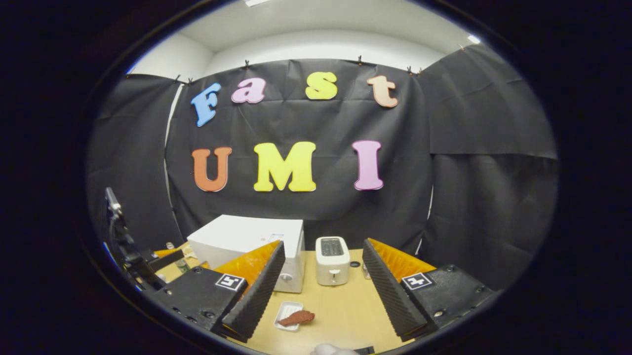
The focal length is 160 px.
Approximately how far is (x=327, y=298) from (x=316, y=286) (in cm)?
8.6

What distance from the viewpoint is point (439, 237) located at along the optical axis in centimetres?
66.4

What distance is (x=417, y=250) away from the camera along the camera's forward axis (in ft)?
2.78

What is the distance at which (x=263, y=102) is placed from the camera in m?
0.82

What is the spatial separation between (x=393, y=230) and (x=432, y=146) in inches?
25.21

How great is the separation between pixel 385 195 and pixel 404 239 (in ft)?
1.24

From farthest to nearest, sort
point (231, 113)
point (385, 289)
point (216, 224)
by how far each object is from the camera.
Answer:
point (231, 113), point (216, 224), point (385, 289)

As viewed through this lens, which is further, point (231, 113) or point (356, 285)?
point (231, 113)

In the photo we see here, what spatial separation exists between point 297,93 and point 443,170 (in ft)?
3.29

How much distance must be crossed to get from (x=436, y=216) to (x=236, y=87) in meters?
1.59

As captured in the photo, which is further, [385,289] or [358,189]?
[358,189]

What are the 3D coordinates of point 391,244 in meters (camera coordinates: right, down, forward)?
(0.480, 0.459, 0.864)

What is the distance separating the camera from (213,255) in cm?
40.5

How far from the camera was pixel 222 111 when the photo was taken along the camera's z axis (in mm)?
765

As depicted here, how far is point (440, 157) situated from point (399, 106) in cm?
43.9

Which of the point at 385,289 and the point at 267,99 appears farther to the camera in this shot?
the point at 267,99

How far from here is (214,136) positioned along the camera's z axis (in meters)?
0.77

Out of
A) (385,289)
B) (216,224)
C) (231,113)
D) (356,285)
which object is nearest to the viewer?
(385,289)

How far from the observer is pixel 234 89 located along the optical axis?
773 mm

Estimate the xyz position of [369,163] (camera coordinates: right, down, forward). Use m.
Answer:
(0.286, -0.114, 0.839)

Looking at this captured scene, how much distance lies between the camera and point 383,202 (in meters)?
0.85

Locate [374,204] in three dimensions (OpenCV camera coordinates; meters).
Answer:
(0.328, 0.150, 0.858)

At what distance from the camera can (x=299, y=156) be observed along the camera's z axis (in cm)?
87.7
